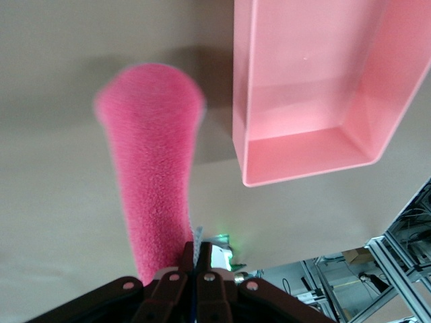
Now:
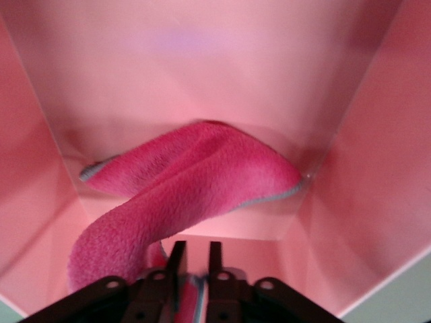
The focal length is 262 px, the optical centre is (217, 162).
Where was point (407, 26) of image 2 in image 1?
out of view
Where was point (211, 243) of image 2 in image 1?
on the gripper
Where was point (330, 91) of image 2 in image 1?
[370, 18]
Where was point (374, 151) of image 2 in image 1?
[398, 37]
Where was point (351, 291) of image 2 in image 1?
[401, 104]
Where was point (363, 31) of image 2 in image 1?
out of view
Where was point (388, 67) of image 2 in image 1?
out of view
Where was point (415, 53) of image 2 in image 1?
out of view
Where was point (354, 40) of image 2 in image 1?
out of view
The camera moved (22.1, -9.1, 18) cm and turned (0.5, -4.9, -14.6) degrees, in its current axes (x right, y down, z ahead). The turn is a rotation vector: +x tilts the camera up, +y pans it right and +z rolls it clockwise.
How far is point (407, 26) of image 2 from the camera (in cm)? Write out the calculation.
Match in image 1: out of view, so can't triangulate
Estimated depth: about 13.2 cm
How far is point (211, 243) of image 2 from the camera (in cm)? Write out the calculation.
Match in image 1: it moves with the camera, so can't triangulate
Estimated depth: about 15.6 cm
